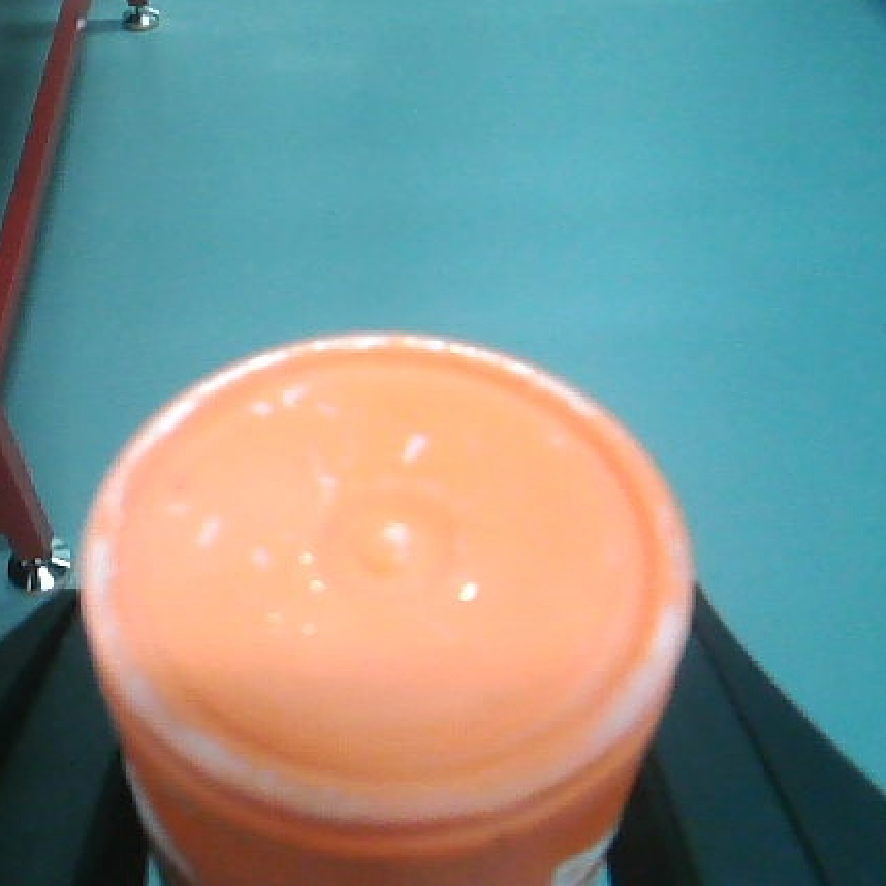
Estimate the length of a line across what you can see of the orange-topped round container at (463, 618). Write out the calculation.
True size ≈ 5.5 cm
Edge pixels: (87, 618), (686, 618)
Size in the image = 686 - 87 = 599 px
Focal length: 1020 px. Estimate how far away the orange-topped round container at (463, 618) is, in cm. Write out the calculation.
Distance from the camera = focal length × true size / size in the image = 1020 × 5.5 / 599 = 9.4 cm
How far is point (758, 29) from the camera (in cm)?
218.4
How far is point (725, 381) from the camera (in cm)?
148.7
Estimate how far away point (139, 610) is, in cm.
9.4
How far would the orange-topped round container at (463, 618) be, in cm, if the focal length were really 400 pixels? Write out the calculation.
Distance from the camera = focal length × true size / size in the image = 400 × 5.5 / 599 = 3.7 cm
